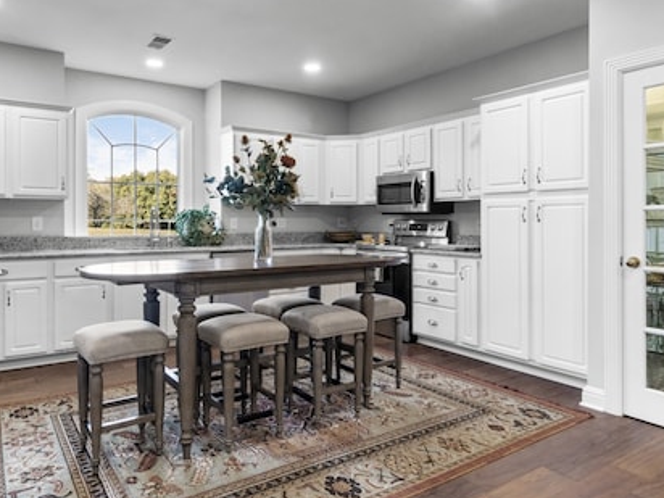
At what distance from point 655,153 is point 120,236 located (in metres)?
4.48

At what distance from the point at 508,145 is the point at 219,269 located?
103 inches

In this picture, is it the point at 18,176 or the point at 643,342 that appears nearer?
the point at 643,342

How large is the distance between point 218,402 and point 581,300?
249cm

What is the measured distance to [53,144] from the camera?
4.26 metres

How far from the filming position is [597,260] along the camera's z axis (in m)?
3.34

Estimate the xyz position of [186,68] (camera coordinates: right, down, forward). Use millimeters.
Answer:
(-1470, -1813, 4928)

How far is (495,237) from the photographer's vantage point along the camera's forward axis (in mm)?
4178

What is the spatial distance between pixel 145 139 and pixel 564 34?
13.6 ft

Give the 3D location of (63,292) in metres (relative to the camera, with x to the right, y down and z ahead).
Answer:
(-2.24, 0.36, 4.11)

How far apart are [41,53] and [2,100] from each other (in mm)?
611

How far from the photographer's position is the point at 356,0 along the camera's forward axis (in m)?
3.59

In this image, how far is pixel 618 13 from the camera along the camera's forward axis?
3135mm

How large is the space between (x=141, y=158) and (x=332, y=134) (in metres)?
2.40

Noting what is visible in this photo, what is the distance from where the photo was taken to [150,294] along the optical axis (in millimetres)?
2954

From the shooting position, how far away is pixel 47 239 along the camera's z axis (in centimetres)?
453

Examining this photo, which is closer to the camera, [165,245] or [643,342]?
[643,342]

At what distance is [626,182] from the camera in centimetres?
318

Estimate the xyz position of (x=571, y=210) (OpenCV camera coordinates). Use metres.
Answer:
(1.64, -0.28, 3.68)

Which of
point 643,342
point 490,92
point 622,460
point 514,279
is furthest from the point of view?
point 490,92

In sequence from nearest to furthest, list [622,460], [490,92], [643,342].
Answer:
[622,460] < [643,342] < [490,92]

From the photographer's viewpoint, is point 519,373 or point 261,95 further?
point 261,95

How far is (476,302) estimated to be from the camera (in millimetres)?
4377
